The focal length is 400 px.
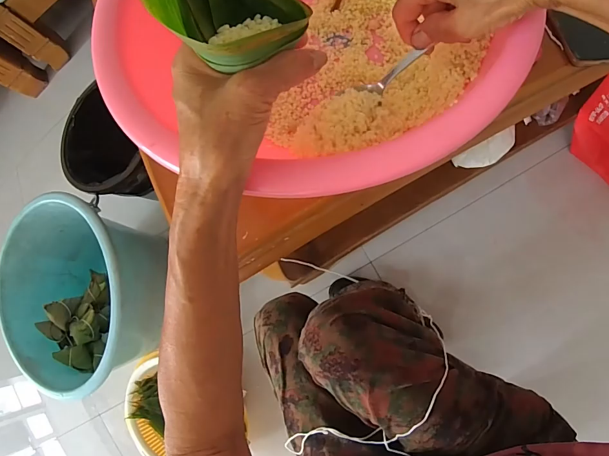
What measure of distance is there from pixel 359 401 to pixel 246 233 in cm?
19.4

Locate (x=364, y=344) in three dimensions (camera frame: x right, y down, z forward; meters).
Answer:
(0.055, 0.108, 0.355)

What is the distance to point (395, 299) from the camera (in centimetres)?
43.3

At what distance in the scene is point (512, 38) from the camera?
22.2 centimetres

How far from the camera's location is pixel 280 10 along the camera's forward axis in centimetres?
21.3

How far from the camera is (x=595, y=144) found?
2.024 ft

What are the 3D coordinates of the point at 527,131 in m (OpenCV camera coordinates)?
(0.411, -0.190, 0.647)

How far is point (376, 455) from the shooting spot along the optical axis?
1.311 feet

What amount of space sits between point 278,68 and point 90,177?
570 millimetres

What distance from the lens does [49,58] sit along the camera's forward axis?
1.01m

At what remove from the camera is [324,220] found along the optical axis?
0.36m

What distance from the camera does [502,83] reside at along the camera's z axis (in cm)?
22.4

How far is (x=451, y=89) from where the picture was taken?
26.7cm

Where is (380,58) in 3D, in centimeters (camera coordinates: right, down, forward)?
(6.6, -15.8, 33.9)
